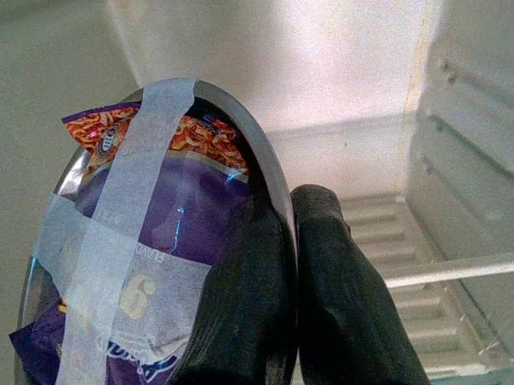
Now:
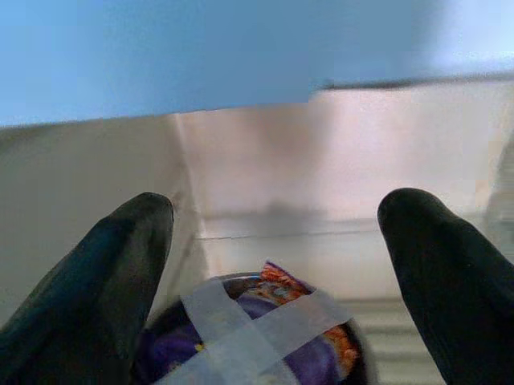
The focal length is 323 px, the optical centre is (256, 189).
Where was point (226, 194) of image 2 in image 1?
hidden
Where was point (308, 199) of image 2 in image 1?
[251, 111]
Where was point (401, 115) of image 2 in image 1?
[326, 16]
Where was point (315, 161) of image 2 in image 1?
[251, 72]
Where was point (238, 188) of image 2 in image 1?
hidden
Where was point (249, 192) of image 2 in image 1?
hidden
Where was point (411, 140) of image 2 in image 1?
[338, 41]
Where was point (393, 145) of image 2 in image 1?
[322, 47]
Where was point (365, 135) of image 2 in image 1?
[294, 39]
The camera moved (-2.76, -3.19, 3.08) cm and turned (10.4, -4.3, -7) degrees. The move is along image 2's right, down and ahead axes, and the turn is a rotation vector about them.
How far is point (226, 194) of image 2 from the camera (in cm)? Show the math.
Match in image 1: hidden, so can't triangulate
Depth ~ 37.5 cm
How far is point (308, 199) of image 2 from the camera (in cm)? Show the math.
Match in image 1: (251, 111)
Lens distortion: small
Without the rotation = (251, 111) rotated by (-10.4, 4.3, 7) degrees = (281, 172)
Shift in x = 281 - 308 = -27 px
Pixels from centre = 281 - 256 = 25 px
Depth = (focal length * move right - pixels from centre * move ahead) / shift = (323 * (-2.76) - 25 * 3.08) / (-27) = (-891.48 - 77) / (-27) = -968.48 / (-27) = 35.9 cm
